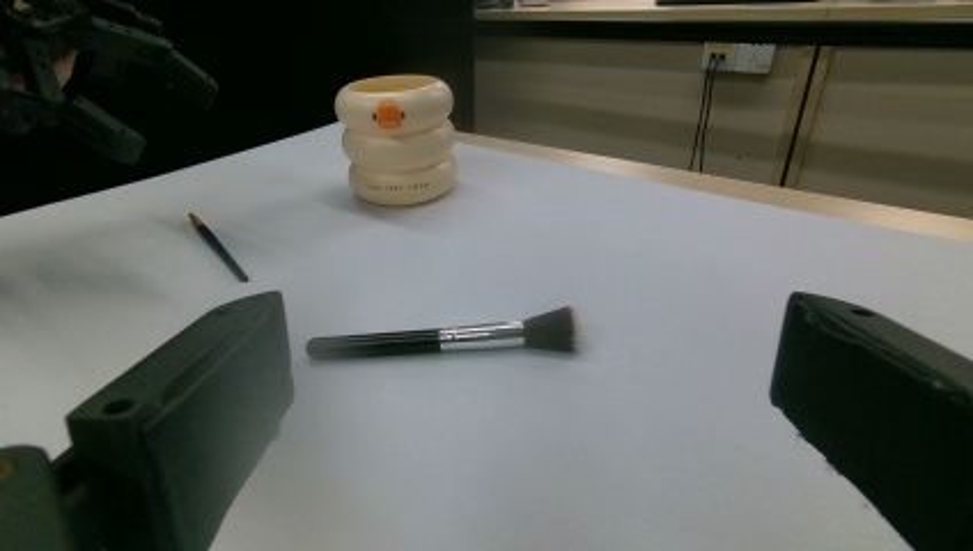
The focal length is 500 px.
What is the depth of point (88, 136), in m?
0.302
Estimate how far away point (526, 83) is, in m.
1.659
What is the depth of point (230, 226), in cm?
43.4
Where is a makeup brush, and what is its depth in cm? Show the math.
Position in the image: (441, 338)
Edge pixels: (312, 338), (574, 330)
Apparent size = √((574 - 312)² + (338 - 330)²) = 262 px
Real size ≈ 14.3 cm
Distance from the camera = focal length · real size / apparent size = 500 · 14.3 / 262 = 27.3 cm
